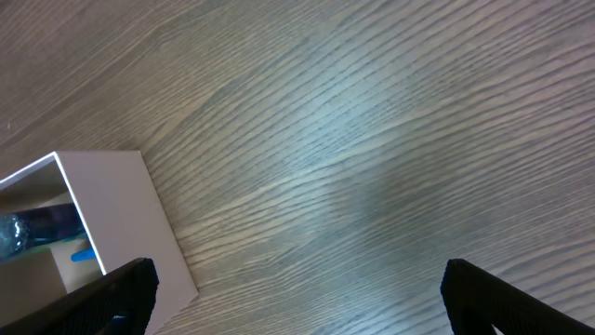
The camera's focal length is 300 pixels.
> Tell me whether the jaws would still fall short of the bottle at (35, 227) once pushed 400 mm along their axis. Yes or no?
No
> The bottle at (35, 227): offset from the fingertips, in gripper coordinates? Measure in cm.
25.5 to the left, 10.5 down, 16.7 forward
